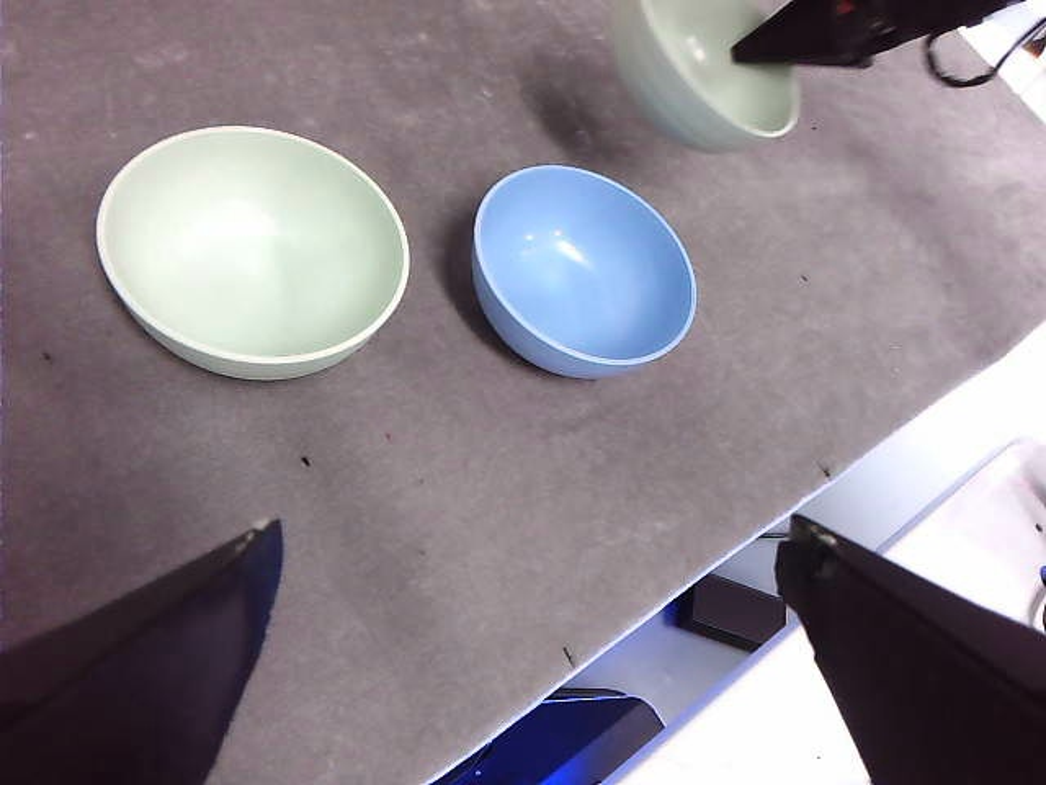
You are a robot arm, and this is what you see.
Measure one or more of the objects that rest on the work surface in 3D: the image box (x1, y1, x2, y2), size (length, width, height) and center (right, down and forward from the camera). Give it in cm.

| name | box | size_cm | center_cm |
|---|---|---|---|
| blue bowl | [472, 165, 698, 379] | [13.9, 13.4, 5.7] | [2.8, -6.4, 44.4] |

